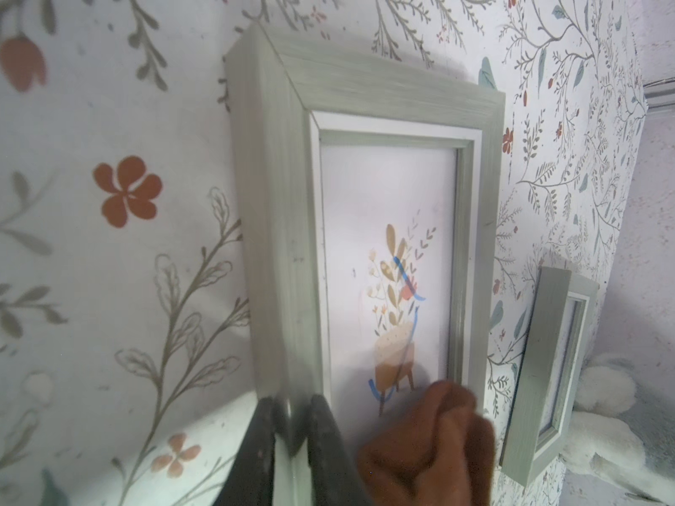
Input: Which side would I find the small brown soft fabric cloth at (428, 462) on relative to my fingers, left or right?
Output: Right.
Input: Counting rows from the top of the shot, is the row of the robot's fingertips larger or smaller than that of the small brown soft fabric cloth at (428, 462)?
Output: Smaller.
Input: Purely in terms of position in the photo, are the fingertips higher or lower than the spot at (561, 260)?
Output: Lower.
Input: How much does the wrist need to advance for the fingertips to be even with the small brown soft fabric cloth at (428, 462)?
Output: Approximately 7 millimeters.
